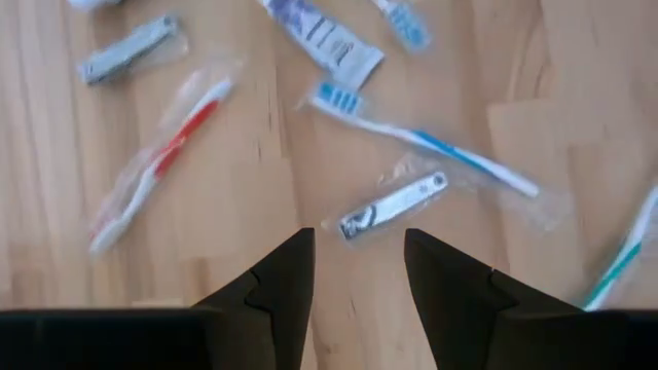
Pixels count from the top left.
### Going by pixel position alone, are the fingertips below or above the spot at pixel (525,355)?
Above.

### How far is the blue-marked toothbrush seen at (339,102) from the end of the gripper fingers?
5.4 inches.

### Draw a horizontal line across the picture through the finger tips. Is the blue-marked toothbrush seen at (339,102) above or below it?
Above.

